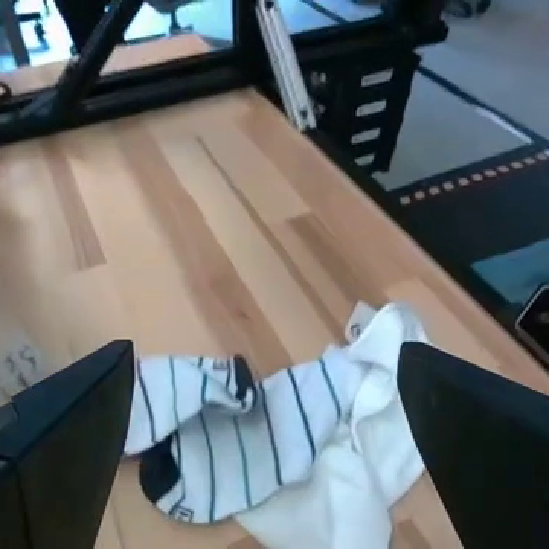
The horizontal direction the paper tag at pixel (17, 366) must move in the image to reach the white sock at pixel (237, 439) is right.
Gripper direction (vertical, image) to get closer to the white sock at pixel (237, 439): down.
